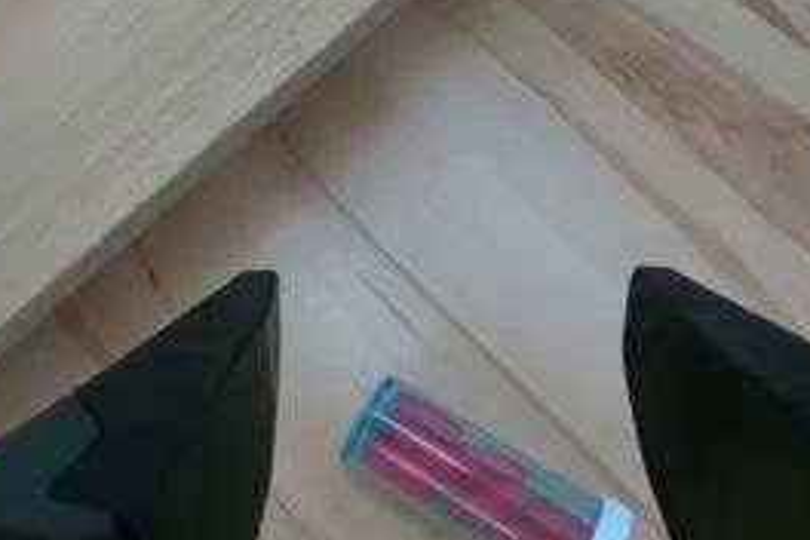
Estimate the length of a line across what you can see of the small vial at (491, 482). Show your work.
Real size ≈ 2.1 cm
Opposite edges: (463, 534), (511, 448)
Size in the image = √((511 - 463)² + (534 - 448)²) = 98 px
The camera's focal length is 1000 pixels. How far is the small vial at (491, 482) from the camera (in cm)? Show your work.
Distance = focal length × real size / size in the image = 1000 × 2.1 / 98 = 21.4 cm
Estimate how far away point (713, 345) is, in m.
0.084
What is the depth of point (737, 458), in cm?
7.9
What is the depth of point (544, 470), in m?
0.226
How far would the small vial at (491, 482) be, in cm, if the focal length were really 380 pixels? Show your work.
Distance = focal length × real size / size in the image = 380 × 2.1 / 98 = 8.1 cm
